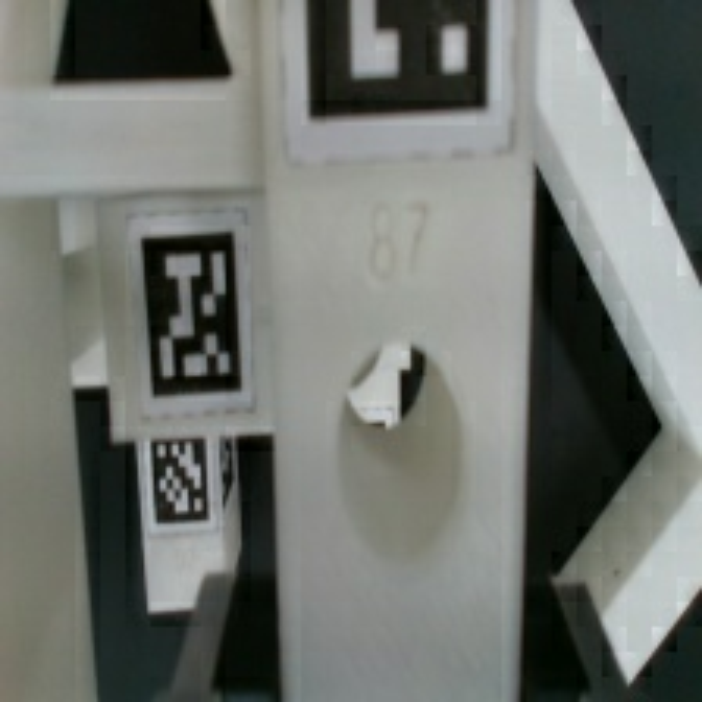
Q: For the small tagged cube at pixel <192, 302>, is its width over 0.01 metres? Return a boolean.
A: true
